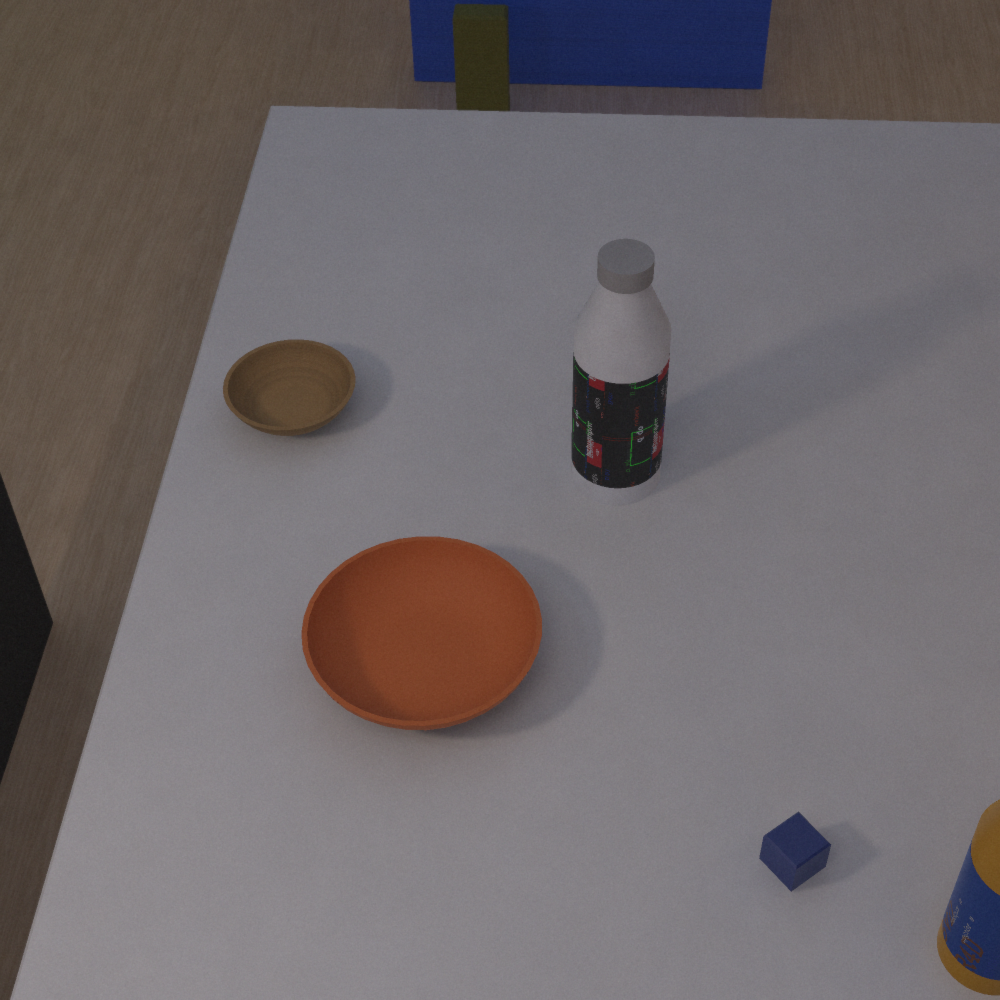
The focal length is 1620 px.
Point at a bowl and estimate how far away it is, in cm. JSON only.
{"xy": [421, 632], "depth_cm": 88.9}
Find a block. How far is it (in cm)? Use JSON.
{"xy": [794, 851], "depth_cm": 77.2}
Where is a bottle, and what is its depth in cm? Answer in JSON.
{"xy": [620, 379], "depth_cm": 88.2}
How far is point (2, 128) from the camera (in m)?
2.408
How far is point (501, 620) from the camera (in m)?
0.886
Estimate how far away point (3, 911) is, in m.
1.531
